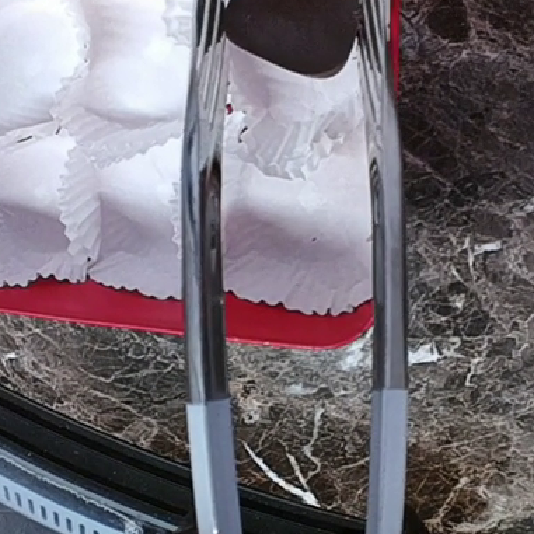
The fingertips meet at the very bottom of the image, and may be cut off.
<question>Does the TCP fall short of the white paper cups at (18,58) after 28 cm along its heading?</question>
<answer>no</answer>
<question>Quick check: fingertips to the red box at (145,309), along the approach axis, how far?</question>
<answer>roughly 74 mm</answer>
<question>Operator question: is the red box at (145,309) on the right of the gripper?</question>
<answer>no</answer>
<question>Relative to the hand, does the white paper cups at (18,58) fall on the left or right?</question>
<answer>left</answer>
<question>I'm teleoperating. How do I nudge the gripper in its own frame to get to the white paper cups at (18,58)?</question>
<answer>left by 121 mm, then up by 102 mm, then forward by 128 mm</answer>
